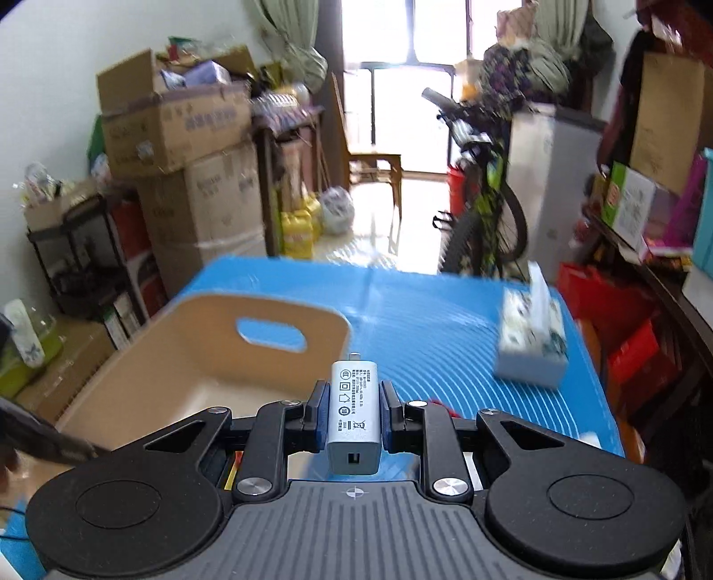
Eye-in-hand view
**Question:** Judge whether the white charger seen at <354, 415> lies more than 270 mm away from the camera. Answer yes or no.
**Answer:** no

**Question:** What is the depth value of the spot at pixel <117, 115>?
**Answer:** 643 mm

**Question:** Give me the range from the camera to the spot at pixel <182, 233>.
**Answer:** 947 mm

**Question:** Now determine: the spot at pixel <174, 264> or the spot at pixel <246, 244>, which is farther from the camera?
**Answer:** the spot at pixel <246, 244>

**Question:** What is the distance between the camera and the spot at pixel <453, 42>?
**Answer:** 2146 mm

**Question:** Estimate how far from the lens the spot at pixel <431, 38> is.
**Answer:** 2172 mm

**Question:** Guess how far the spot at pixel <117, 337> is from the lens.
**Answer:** 981 mm

